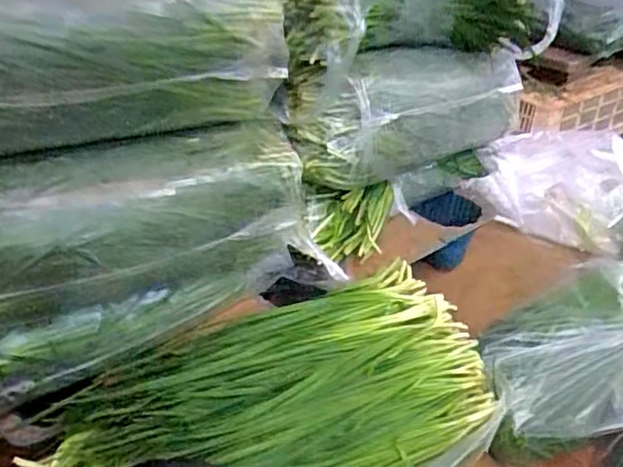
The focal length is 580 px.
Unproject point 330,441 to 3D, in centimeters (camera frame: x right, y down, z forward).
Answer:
(2.3, 24.8, 69.3)

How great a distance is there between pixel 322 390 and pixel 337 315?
0.152m

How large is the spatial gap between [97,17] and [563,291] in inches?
31.86

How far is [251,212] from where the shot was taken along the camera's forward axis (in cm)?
82.8

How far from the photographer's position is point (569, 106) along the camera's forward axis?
1575 mm

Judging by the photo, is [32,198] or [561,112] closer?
[32,198]

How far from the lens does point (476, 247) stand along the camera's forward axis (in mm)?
1338

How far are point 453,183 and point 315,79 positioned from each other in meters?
0.478

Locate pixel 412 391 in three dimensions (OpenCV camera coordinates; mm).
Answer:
(127, 199, 727)

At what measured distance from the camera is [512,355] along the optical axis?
907 millimetres

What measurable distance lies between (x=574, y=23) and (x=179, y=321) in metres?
1.356

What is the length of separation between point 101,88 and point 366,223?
0.521 meters

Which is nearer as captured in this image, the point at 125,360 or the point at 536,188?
the point at 125,360

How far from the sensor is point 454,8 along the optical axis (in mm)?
1020

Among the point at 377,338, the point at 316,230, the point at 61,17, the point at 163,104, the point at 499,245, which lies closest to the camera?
the point at 61,17

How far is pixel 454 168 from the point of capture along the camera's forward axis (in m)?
1.214

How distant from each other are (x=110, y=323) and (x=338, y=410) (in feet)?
1.152

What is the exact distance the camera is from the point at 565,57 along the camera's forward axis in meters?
1.614

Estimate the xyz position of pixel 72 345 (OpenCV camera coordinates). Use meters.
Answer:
(-0.330, 0.155, 0.801)

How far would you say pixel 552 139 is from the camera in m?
1.351

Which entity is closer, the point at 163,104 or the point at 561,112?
the point at 163,104

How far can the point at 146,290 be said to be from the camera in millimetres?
836

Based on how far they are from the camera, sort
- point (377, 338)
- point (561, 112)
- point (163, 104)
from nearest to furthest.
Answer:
point (163, 104)
point (377, 338)
point (561, 112)
